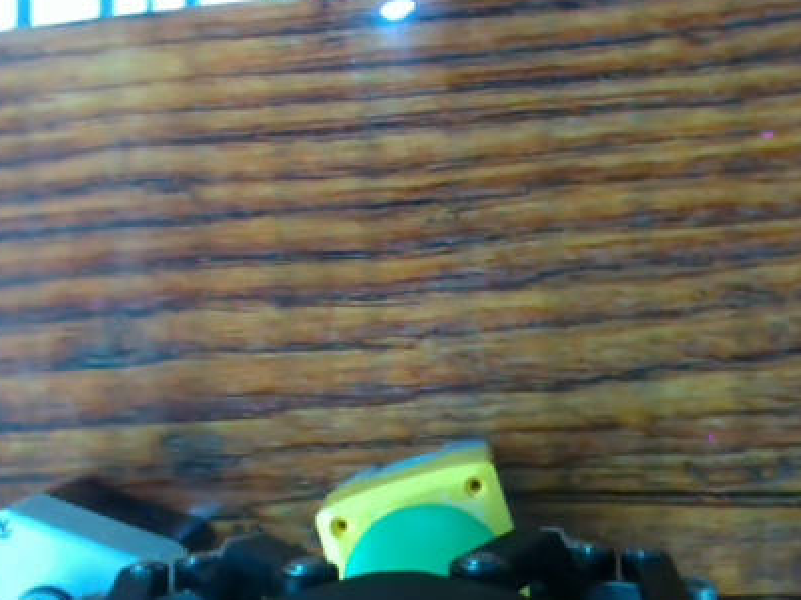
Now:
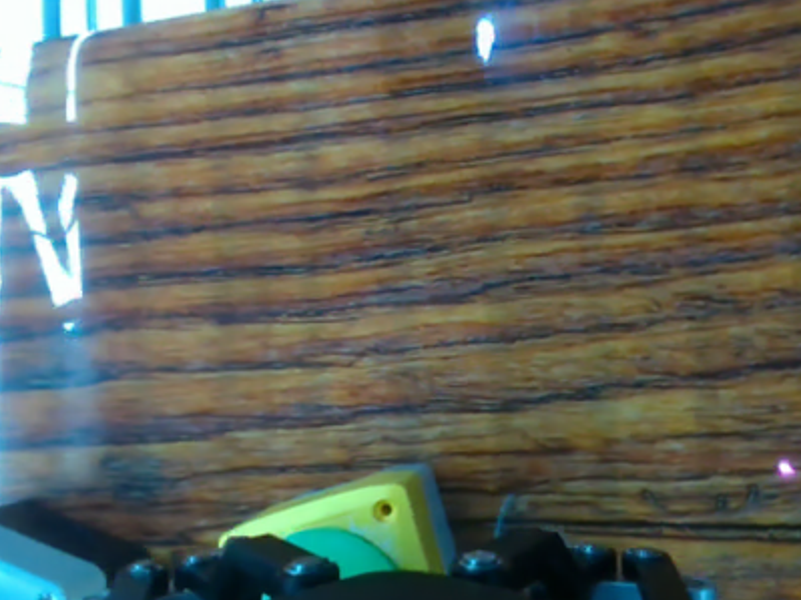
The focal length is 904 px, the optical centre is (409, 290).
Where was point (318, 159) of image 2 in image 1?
[380, 148]
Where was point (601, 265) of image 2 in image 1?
[650, 257]
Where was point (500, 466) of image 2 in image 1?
[553, 442]
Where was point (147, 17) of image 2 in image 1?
[207, 0]
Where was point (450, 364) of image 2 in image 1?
[508, 346]
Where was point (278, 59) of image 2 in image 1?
[341, 48]
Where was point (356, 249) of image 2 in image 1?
[417, 237]
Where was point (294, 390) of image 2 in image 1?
[356, 370]
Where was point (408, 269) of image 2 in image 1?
[468, 257]
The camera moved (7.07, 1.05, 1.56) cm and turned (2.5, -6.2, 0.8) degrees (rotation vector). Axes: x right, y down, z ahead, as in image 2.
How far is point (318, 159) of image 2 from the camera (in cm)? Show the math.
In image 1: (380, 148)
Lens distortion: small
Corrected for the turn = (380, 148) rotated by (-2.5, 6.2, -0.8) degrees = (476, 188)
Parallax in x = 476 − 318 = 158 px
Pixels from centre = 476 − 409 = 67 px
Depth = (focal length × move right − pixels from centre × move ahead) ÷ parallax = (904 × 7.07 − 67 × 1.56) ÷ 158 = (6391.28 − 104.52) ÷ 158 = 6286.76 ÷ 158 = 39.8 cm
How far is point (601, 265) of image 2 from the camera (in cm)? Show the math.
In image 1: (650, 257)
Lens distortion: small
Corrected for the turn = (650, 257) rotated by (-2.5, 6.2, -0.8) degrees = (758, 292)
Parallax in x = 758 − 601 = 157 px
Pixels from centre = 758 − 409 = 349 px
Depth = (focal length × move right − pixels from centre × move ahead) ÷ parallax = (904 × 7.07 − 349 × 1.56) ÷ 157 = (6391.28 − 544.44) ÷ 157 = 5846.84 ÷ 157 = 37.2 cm
